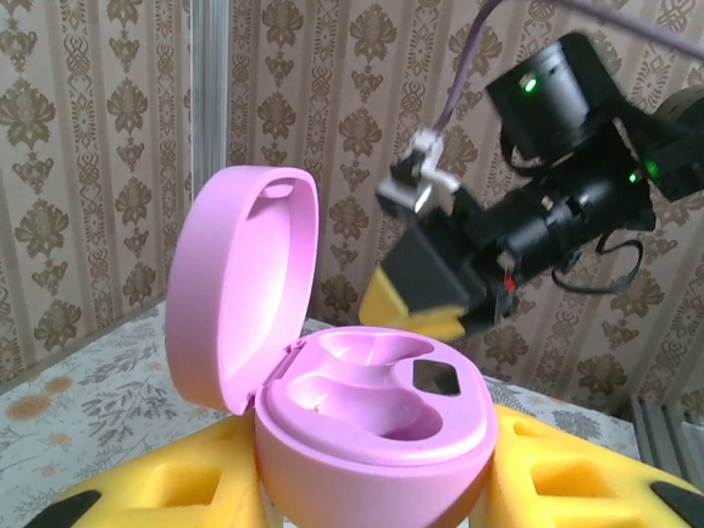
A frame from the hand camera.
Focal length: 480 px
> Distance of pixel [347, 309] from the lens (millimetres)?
820
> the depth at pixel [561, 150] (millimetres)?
269
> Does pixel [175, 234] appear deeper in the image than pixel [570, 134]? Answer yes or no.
Yes.
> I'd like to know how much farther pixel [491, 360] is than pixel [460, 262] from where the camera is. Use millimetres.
469
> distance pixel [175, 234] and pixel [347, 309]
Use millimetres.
317
